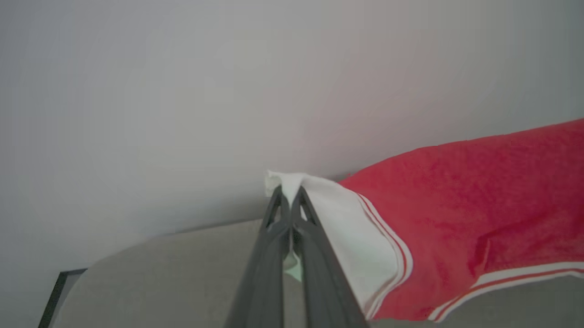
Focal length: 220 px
[INFO] the spot at pixel 182,306 depth (from camera): 25.2 centimetres
[INFO] depth of the spot at pixel 532,41: 28.8 centimetres
[INFO] the spot at pixel 346,18 observed depth: 24.6 centimetres
